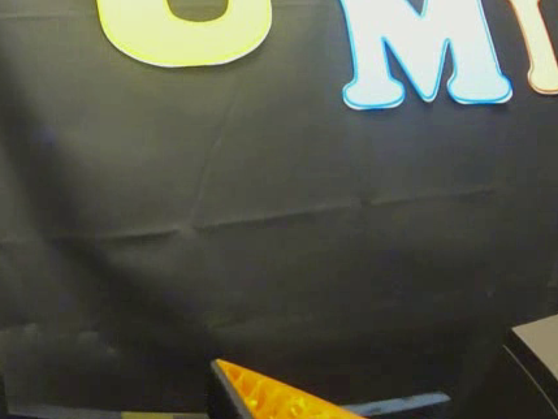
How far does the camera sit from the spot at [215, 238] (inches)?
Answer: 25.8 inches
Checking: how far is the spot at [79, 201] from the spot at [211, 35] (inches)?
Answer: 14.2 inches
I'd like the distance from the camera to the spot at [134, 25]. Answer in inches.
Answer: 22.4 inches
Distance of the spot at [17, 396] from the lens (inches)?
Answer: 21.8 inches
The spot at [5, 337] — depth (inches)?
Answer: 21.2 inches
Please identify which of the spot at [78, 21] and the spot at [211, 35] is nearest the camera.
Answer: The spot at [78, 21]
